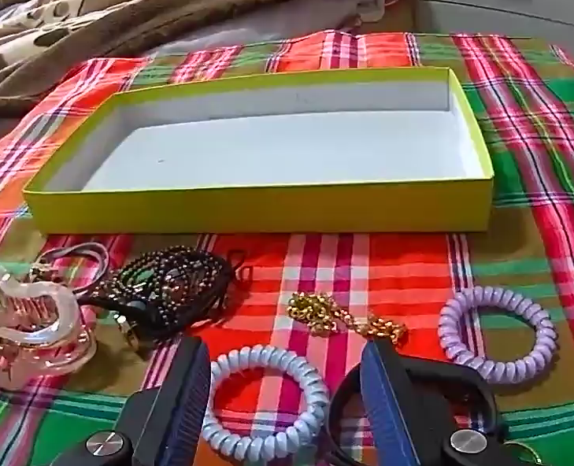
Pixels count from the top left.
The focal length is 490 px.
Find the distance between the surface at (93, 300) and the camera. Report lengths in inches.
Maybe 8.7 in.
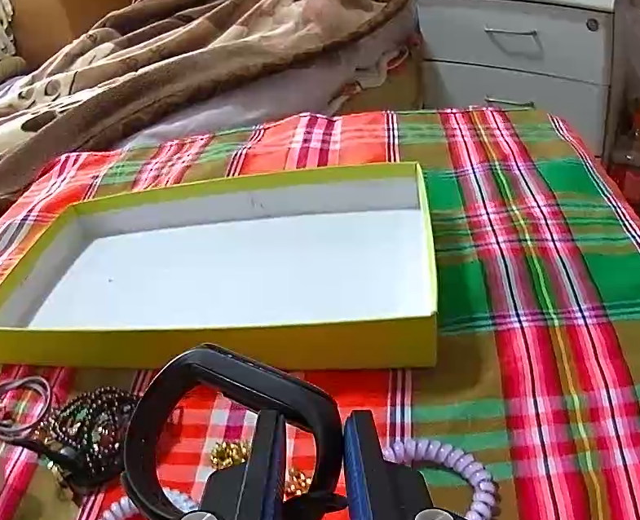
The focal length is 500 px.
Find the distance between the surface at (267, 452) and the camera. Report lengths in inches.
Maybe 3.8 in.
